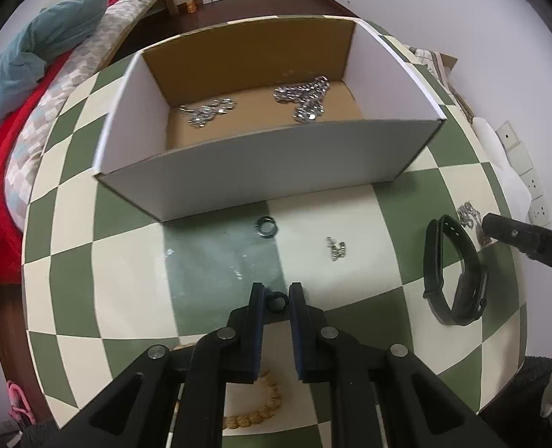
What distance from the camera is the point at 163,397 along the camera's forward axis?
0.161 feet

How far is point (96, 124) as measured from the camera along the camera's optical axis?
0.186m

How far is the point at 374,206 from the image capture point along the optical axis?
148 mm

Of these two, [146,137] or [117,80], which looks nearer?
[146,137]

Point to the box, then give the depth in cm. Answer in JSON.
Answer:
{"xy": [259, 170], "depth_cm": 11.2}

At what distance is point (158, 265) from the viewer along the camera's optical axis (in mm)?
139

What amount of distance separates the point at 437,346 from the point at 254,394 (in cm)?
13.4

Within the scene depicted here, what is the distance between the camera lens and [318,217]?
147 mm

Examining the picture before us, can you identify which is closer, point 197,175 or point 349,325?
point 197,175

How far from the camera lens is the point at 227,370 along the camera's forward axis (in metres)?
0.064

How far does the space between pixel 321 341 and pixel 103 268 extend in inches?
6.50

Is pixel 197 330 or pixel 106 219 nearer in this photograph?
pixel 197 330

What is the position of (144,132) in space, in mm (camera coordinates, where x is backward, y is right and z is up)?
(-129, -91, 64)

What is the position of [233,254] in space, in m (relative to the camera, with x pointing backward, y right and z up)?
(-0.141, -0.026, -0.019)

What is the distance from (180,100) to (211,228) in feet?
0.423

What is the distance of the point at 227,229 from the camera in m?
0.145

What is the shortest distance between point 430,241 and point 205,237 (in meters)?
0.154

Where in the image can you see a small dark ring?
(276, 300)

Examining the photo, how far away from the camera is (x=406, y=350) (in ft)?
0.209
